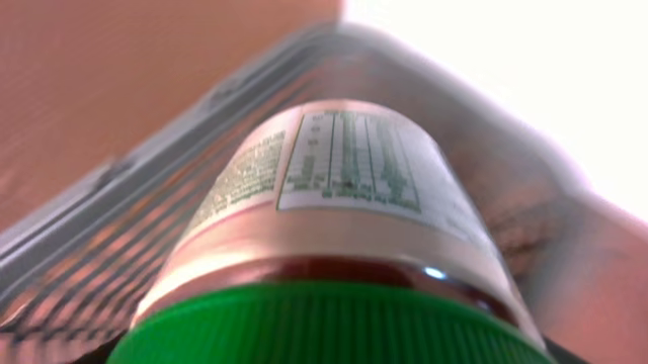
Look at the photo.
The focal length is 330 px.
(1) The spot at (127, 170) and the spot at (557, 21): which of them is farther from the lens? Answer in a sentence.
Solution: The spot at (557, 21) lies farther out.
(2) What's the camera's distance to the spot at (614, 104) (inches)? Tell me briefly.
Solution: 16.9 in from the camera.
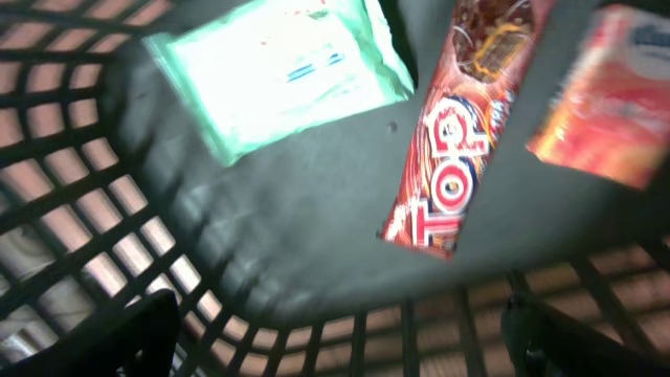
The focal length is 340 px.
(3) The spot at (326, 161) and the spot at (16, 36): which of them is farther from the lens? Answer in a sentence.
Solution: The spot at (326, 161) lies farther out.
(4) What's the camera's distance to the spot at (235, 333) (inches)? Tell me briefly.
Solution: 10.3 in from the camera.
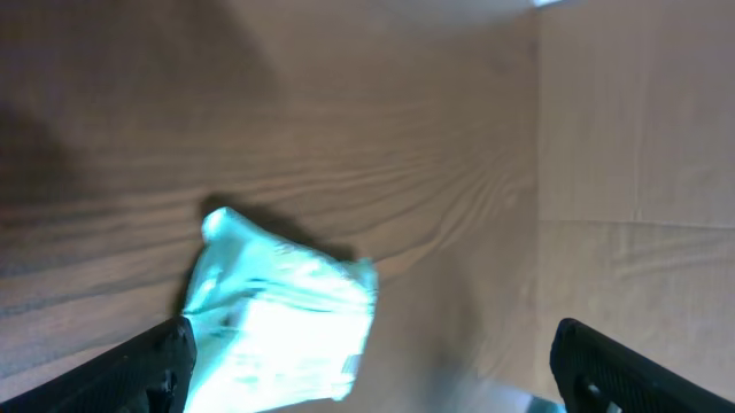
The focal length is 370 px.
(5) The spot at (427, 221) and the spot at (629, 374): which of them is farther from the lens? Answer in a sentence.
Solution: The spot at (427, 221) lies farther out.
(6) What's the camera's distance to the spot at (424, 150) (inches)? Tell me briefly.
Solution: 12.4 in from the camera.
